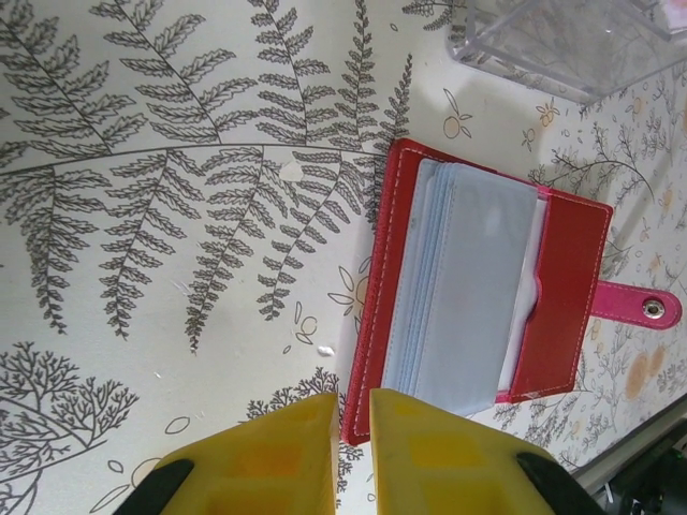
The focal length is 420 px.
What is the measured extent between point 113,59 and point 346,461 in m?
0.14

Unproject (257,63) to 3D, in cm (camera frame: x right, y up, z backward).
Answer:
(-2.3, 5.0, -10.6)

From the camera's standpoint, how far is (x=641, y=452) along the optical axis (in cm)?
36.9

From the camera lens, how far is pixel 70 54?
0.275 feet

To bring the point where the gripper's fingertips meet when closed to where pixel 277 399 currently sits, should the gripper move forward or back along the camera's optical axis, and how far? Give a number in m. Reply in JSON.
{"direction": "forward", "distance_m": 0.036}

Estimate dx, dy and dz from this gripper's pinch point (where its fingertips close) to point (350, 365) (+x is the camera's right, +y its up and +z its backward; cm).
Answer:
(-0.1, -0.3, -5.1)

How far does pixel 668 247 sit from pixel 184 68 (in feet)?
1.18

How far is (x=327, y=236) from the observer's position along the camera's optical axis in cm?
12.9

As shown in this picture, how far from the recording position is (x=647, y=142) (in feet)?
0.84

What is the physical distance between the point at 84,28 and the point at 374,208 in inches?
3.45

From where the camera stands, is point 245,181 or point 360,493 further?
point 360,493

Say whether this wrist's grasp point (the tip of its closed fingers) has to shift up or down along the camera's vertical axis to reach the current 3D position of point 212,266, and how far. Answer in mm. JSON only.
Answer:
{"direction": "up", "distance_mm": 32}

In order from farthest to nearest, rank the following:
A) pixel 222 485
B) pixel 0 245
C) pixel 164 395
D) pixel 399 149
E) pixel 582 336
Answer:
pixel 582 336, pixel 399 149, pixel 164 395, pixel 0 245, pixel 222 485

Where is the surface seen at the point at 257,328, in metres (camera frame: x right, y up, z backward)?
(-0.026, -0.020, -0.121)

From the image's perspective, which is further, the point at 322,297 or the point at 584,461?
the point at 584,461

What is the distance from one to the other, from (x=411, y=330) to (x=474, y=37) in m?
0.11

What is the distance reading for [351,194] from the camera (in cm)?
13.1

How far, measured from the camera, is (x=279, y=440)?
7.1cm

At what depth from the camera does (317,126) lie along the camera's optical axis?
0.393 ft

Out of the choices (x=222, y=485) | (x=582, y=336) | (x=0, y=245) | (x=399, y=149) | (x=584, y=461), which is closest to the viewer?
(x=222, y=485)

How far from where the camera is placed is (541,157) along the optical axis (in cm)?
19.1

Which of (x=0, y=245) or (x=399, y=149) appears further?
(x=399, y=149)

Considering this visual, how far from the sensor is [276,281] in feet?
0.40

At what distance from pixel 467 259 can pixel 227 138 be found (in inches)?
3.64

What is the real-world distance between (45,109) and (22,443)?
72 mm

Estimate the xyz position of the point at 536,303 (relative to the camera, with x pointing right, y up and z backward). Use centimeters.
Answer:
(9.1, -2.2, -20.0)

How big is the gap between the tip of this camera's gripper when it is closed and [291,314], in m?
0.04
